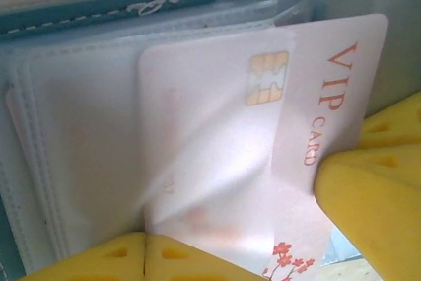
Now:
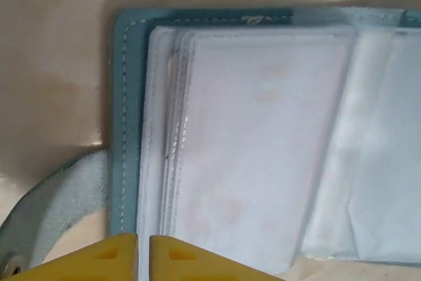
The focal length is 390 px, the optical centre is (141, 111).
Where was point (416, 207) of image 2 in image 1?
hidden
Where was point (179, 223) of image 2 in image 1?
out of view
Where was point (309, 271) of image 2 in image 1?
out of view
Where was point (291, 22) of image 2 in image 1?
out of view
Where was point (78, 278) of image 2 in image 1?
on the gripper
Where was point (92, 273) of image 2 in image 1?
on the gripper
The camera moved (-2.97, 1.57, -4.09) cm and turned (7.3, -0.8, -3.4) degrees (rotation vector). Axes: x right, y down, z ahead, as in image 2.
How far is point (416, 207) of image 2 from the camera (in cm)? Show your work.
Match in image 1: hidden, so can't triangulate
Estimated depth: about 14.9 cm
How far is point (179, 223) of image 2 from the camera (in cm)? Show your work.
Match in image 1: out of view, so can't triangulate
Estimated depth: about 12.3 cm
